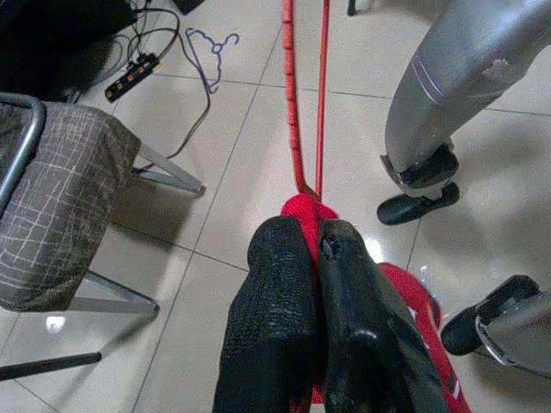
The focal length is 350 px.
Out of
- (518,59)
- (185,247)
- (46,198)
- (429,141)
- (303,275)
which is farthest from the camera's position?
(185,247)

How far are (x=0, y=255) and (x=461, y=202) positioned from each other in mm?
948

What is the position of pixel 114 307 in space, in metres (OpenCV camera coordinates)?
(-0.381, 0.229, 0.814)

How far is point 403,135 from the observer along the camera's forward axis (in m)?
0.43

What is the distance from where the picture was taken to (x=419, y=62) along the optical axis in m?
0.35

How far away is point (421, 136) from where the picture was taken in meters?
0.41

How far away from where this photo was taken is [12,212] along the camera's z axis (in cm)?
65.9

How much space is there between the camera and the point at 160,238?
1.02 meters

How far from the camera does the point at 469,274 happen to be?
0.74 m

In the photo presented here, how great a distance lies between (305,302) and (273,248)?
0.048ft

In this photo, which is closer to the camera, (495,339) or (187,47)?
(495,339)

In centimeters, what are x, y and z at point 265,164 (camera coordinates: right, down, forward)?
(-3.3, -12.7, 99.8)

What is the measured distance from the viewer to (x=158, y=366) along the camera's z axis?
0.91m

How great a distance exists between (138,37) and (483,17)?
1353mm

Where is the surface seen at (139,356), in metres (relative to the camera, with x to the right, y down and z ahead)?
(-0.369, 0.396, 0.936)

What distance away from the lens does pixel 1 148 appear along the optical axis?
2.399ft

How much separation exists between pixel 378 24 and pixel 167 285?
965 millimetres

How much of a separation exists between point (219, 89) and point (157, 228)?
0.49 m

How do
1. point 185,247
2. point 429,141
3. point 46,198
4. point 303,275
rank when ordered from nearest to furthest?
point 303,275 → point 429,141 → point 46,198 → point 185,247

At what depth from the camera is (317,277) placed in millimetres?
71

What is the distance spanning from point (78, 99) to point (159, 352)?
99.6 centimetres

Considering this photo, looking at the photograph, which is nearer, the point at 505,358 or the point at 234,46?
the point at 505,358

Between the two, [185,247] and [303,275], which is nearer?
[303,275]
